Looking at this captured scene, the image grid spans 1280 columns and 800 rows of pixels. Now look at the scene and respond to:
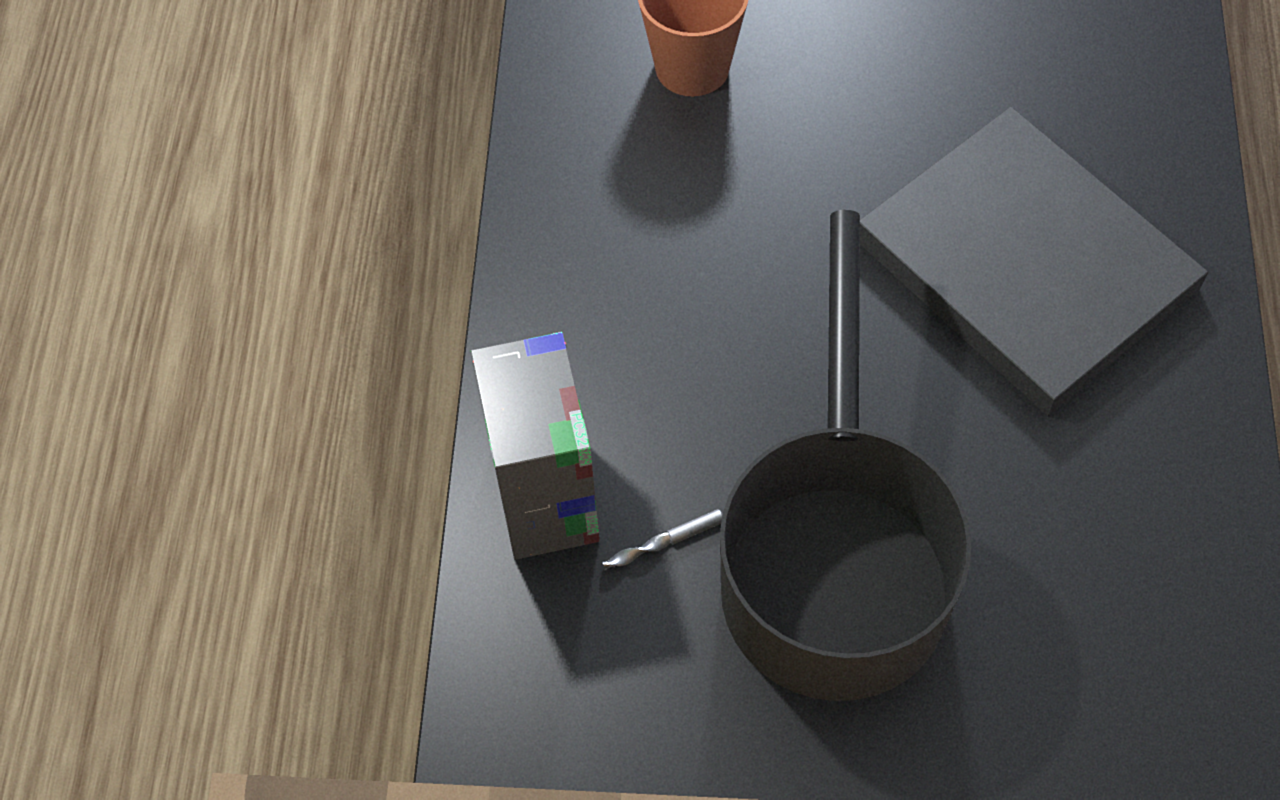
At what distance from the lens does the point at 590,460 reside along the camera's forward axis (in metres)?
1.19

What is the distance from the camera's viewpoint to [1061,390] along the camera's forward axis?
133.5cm

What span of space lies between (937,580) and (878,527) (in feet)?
0.19

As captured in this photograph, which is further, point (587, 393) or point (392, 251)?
point (392, 251)

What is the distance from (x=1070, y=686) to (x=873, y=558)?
16.5 cm

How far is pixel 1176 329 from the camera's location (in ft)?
4.56

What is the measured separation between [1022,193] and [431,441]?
0.99 m

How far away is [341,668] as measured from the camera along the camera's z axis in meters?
2.07

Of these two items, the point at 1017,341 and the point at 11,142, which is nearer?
the point at 1017,341

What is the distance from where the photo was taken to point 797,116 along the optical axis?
149.4 cm

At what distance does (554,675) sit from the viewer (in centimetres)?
126.7

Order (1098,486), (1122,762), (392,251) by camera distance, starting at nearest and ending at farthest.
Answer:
(1122,762) < (1098,486) < (392,251)

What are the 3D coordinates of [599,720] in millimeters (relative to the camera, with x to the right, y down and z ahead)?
(-28, 225, 1250)

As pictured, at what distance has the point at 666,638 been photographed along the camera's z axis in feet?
4.19

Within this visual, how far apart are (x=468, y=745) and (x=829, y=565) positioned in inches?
11.41

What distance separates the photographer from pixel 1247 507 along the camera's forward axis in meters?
1.32

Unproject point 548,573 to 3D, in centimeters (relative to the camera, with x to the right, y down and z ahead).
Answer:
(-6.7, 12.7, 130.4)

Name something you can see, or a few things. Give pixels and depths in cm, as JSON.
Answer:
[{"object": "pot", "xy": [841, 536], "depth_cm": 130.9}, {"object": "box", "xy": [538, 444], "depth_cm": 117.9}]
